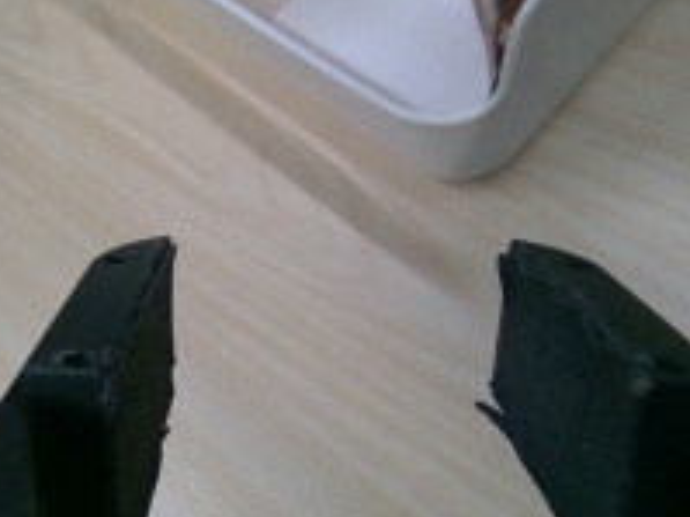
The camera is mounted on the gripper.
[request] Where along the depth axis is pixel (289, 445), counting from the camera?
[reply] It's 0.22 m away.
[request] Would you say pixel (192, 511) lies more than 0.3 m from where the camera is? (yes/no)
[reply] No
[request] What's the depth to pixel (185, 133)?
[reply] Roughly 0.27 m from the viewpoint.
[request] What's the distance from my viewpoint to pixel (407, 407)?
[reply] It's 0.22 m away.
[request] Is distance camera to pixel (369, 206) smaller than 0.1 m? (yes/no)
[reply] No
